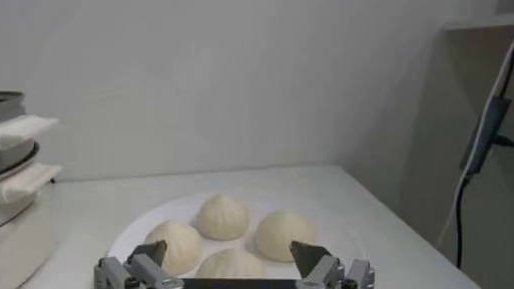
the baozi at pixel (222, 217) observed depth:
46.6cm
width across the baozi at pixel (222, 217):
7.4cm
